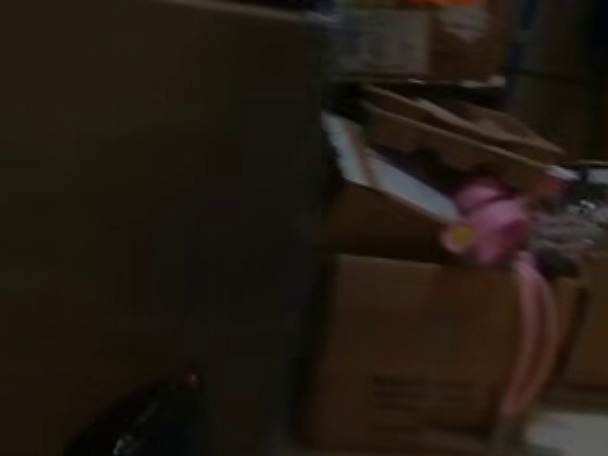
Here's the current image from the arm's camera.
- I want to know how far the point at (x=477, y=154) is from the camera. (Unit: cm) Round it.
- 110 centimeters
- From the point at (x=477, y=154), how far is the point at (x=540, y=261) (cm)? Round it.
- 17 centimeters
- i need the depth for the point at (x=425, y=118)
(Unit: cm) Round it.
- 112 centimeters
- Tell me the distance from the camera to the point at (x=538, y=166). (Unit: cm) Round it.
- 110 centimeters
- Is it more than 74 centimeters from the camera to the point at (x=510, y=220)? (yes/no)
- Yes
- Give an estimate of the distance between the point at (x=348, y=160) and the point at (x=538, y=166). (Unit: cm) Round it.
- 27 centimeters
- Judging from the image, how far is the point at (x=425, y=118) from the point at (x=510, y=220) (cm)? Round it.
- 20 centimeters
